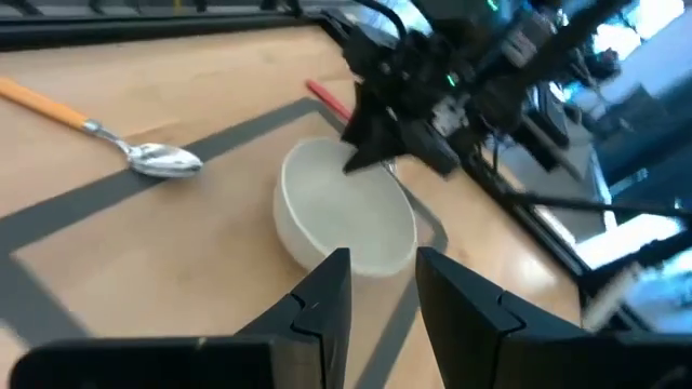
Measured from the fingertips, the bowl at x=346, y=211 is 26.5 cm away.
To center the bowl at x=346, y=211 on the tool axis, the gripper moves 1.4 cm left and 8.5 cm down.
